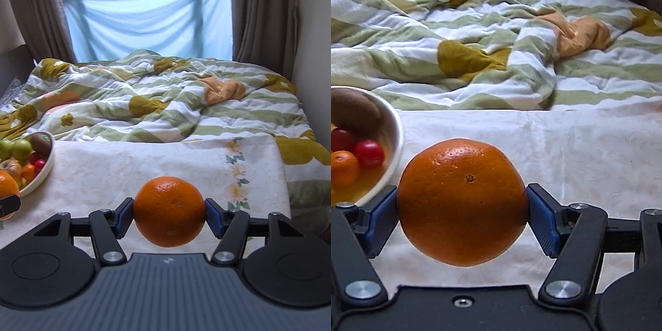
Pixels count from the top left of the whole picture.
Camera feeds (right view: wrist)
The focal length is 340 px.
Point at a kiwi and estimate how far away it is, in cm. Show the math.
Location: (353, 111)
Endpoints: (343, 128), (364, 93)
Size in the image = √((364 - 343)² + (128 - 93)²) = 41 px
Physical size ≈ 4.4 cm
Distance = focal length × physical size / size in the image = 340 × 4.4 / 41 = 36.5 cm
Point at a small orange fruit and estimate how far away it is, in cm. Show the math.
Location: (341, 168)
Endpoints: (337, 151), (346, 186)
Size in the image = √((346 - 337)² + (186 - 151)²) = 36 px
Physical size ≈ 3.4 cm
Distance = focal length × physical size / size in the image = 340 × 3.4 / 36 = 32.1 cm
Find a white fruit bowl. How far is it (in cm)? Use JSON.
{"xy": [397, 134], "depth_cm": 33.1}
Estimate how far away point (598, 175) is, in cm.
33.2
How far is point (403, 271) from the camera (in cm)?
25.7
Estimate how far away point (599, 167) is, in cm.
34.1
